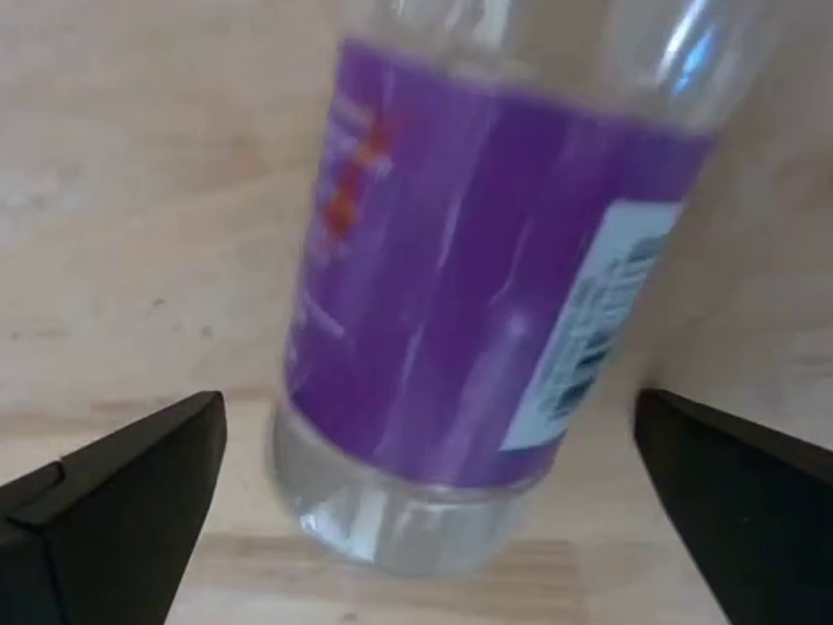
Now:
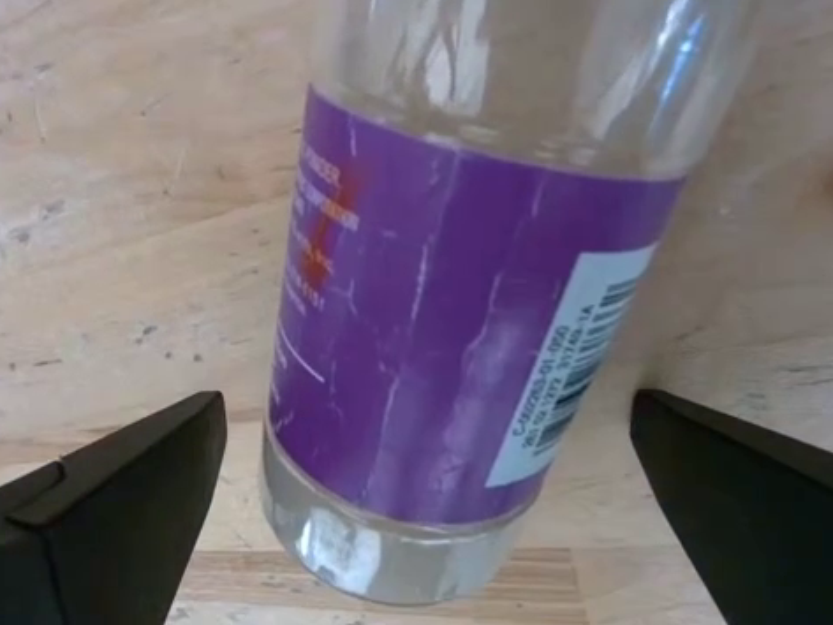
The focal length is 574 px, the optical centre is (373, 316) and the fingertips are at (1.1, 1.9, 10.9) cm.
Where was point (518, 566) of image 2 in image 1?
[517, 559]
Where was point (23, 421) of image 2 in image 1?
[27, 393]
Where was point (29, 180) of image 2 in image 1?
[47, 144]
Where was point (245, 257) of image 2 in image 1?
[263, 228]
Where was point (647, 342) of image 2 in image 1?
[655, 334]
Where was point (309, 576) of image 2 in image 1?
[308, 564]
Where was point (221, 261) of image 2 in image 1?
[238, 232]
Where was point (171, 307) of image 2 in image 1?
[184, 278]
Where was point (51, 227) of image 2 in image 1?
[68, 193]
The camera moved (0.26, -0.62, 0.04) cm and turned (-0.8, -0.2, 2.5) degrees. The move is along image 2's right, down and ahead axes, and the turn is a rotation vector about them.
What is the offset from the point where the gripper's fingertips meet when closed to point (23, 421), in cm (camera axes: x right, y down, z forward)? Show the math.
Same point in image 1: (27, 393)
Lens distortion: small
Corrected for the turn = (27, 393) rotated by (0.8, 0.2, -2.5) degrees = (34, 400)
Shift in y = 400 - 421 = -21 px
Pixels from centre = 400 - 316 = 84 px
Depth = (focal length * move down - pixels from centre * move ahead) / shift = (574 * (-0.62) - 84 * 0.04) / (-21) = (-355.88 - 3.36) / (-21) = -359.24 / (-21) = 17.1 cm
Right of the camera ~ -10.6 cm
Down from the camera ~ 3.2 cm
From the fingertips = (right, down, depth) - fingertips = (-10.6, 3.2, 17.1) - (1.1, 1.9, 10.9) = (-11.7, 1.3, 6.2) cm
Between the fingers? no
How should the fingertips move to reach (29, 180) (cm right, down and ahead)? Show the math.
Same point in image 1: (47, 144)
Lens distortion: small
Corrected for the turn = (47, 144) rotated by (0.8, 0.2, -2.5) degrees = (41, 150)
Shift in y = 150 - 180 = -30 px
Pixels from centre = 150 - 316 = -166 px
Depth = (focal length * move down - pixels from centre * move ahead) / shift = (574 * (-0.62) - (-166) * 0.04) / (-30) = (-355.88 - (-6.64)) / (-30) = -349.24 / (-30) = 11.6 cm
Right of the camera ~ -7.1 cm
Down from the camera ~ -2.8 cm
From the fingertips = (right, down, depth) - fingertips = (-7.1, -2.8, 11.6) - (1.1, 1.9, 10.9) = (-8.2, -4.7, 0.7) cm
Between the fingers? no
